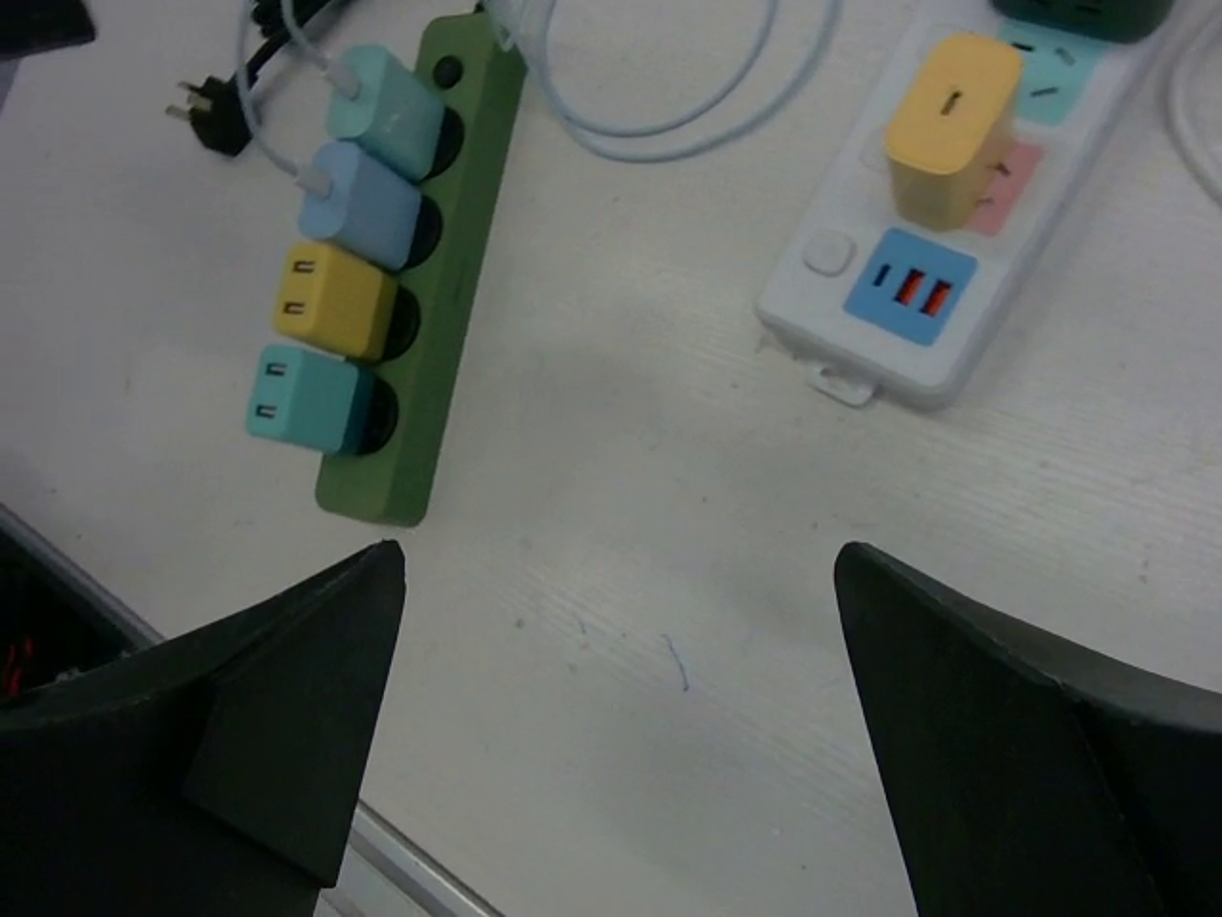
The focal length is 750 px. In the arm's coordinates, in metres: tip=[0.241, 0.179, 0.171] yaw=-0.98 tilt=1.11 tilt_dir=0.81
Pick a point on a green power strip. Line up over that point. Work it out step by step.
Green power strip: pixel (384, 486)
Going straight down, the gripper lands at: (787, 587)
Error right in the image ≈ -0.172 m
Error up in the image ≈ 0.047 m
Image right, in the arm's axes = (cos(yaw), sin(yaw)) = (cos(-0.98), sin(-0.98)) = (0.557, -0.830)
Image up, in the arm's axes = (-sin(yaw), cos(yaw)) = (0.830, 0.557)
Move = error right × image right + error up × image up = -0.172 × (0.557, -0.830) + 0.047 × (0.830, 0.557) = (-0.057, 0.169) m
New position = tip + move = (0.241, 0.179) + (-0.057, 0.169) = (0.184, 0.348) m
Distance to move = √((-0.057)² + 0.169²) = 0.178 m
Lined up before the move (within 0.02 m)? 0.178 ≥ 0.02, so no
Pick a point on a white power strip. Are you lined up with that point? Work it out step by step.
White power strip: pixel (829, 300)
Going straight down, the gripper lands at: (787, 587)
Error right in the image ≈ 0.026 m
Error up in the image ≈ 0.100 m
Image right, in the arm's axes = (cos(yaw), sin(yaw)) = (cos(-0.98), sin(-0.98)) = (0.557, -0.830)
Image up, in the arm's axes = (-sin(yaw), cos(yaw)) = (0.830, 0.557)
Move = error right × image right + error up × image up = 0.026 × (0.557, -0.830) + 0.100 × (0.830, 0.557) = (0.097, 0.034) m
New position = tip + move = (0.241, 0.179) + (0.097, 0.034) = (0.338, 0.213) m
Distance to move = √(0.097² + 0.034²) = 0.103 m
Lined up (within 0.02 m)? 0.103 ≥ 0.02, so no
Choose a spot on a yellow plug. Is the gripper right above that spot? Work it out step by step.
Yellow plug: pixel (951, 125)
Going straight down, the gripper lands at: (787, 587)
Error right in the image ≈ 0.070 m
Error up in the image ≈ 0.131 m
Image right, in the arm's axes = (cos(yaw), sin(yaw)) = (cos(-0.98), sin(-0.98)) = (0.557, -0.830)
Image up, in the arm's axes = (-sin(yaw), cos(yaw)) = (0.830, 0.557)
Move = error right × image right + error up × image up = 0.070 × (0.557, -0.830) + 0.131 × (0.830, 0.557) = (0.148, 0.015) m
New position = tip + move = (0.241, 0.179) + (0.148, 0.015) = (0.389, 0.194) m
Distance to move = √(0.148² + 0.015²) = 0.149 m
Lined up (within 0.02 m)? 0.149 ≥ 0.02, so no
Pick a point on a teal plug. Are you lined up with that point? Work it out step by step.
Teal plug: pixel (392, 115)
Going straight down, the gripper lands at: (787, 587)
Error right in the image ≈ -0.145 m
Error up in the image ≈ 0.200 m
Image right, in the arm's axes = (cos(yaw), sin(yaw)) = (cos(-0.98), sin(-0.98)) = (0.557, -0.830)
Image up, in the arm's axes = (-sin(yaw), cos(yaw)) = (0.830, 0.557)
Move = error right × image right + error up × image up = -0.145 × (0.557, -0.830) + 0.200 × (0.830, 0.557) = (0.085, 0.232) m
New position = tip + move = (0.241, 0.179) + (0.085, 0.232) = (0.326, 0.411) m
Distance to move = √(0.085² + 0.232²) = 0.247 m
Lined up (within 0.02 m)? 0.247 ≥ 0.02, so no
